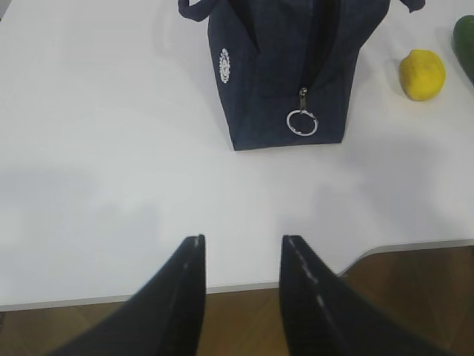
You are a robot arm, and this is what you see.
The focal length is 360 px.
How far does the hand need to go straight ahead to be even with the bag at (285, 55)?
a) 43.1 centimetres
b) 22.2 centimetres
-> b) 22.2 centimetres
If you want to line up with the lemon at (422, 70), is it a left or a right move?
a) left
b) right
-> b) right
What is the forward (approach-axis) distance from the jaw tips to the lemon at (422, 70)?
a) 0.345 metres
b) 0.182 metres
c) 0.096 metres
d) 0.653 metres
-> a) 0.345 metres
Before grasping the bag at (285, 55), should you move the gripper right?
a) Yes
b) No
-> a) Yes
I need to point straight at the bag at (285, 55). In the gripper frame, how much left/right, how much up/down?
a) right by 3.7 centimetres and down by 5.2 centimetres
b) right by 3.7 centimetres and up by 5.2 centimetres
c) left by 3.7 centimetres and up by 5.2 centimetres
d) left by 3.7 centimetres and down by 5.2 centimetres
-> b) right by 3.7 centimetres and up by 5.2 centimetres
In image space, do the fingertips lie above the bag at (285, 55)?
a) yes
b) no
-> b) no
